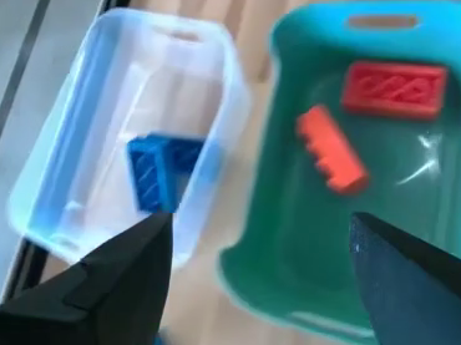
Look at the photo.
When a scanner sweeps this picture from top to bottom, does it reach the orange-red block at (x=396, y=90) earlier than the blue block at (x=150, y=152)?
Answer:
yes
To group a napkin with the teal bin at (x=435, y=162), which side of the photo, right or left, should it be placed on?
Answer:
right
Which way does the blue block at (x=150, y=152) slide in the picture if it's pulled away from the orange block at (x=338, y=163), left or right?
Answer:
left
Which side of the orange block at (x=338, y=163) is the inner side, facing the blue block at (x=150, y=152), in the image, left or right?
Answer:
left
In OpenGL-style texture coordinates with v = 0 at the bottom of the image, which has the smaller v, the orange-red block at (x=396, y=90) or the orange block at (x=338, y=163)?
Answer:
the orange block
